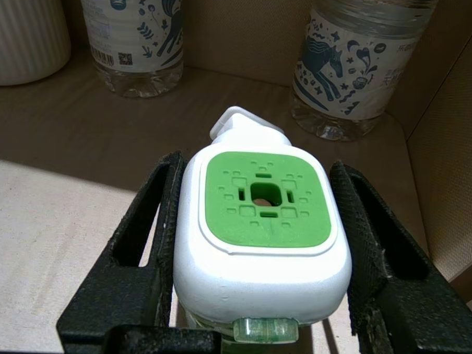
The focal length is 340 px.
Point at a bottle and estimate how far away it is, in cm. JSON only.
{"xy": [365, 28], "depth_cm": 18.4}
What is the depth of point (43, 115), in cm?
23.5
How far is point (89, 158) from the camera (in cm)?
21.1
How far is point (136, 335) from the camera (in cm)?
6.3
